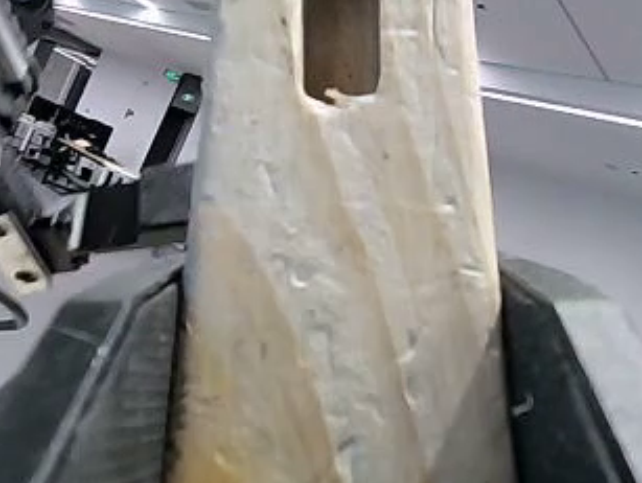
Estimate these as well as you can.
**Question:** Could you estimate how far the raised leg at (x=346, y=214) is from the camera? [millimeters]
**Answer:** Estimated at 83 millimeters.

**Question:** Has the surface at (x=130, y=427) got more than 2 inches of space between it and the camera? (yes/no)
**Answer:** yes

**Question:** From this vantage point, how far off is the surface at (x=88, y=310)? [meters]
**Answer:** Looks like 0.073 meters.

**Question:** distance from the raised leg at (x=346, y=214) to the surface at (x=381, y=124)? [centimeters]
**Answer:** That's roughly 1.4 centimeters.

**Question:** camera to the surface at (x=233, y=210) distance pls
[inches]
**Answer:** Close to 3.3 inches.

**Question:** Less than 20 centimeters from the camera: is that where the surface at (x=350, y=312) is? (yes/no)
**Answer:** yes

